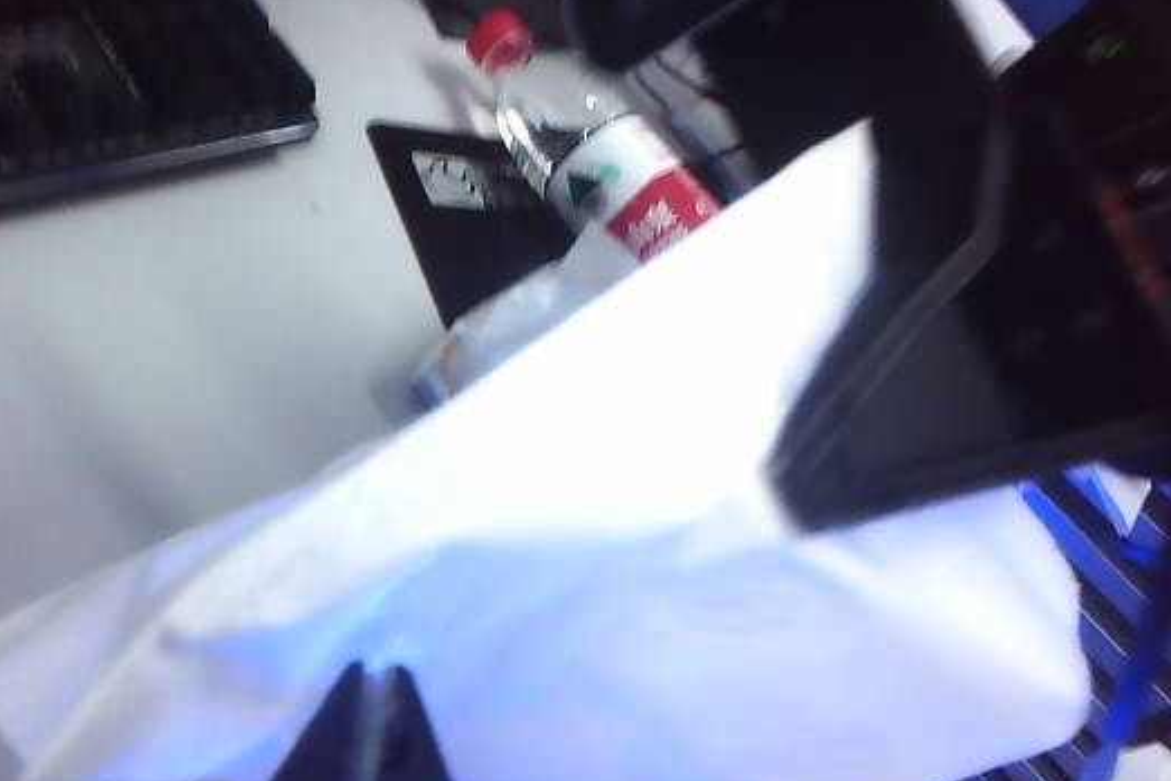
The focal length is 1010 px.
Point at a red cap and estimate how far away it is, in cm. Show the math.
Location: (498, 39)
Opposite edges: (471, 52), (525, 25)
Apparent size = √((525 − 471)² + (52 − 25)²) = 60 px
True size ≈ 3.1 cm
Distance from the camera = focal length × true size ÷ apparent size = 1010 × 3.1 ÷ 60 = 52.2 cm
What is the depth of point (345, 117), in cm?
49.5
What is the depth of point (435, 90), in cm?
54.4
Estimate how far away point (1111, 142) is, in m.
0.17
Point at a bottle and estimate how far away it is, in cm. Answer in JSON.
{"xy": [583, 148], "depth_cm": 49.0}
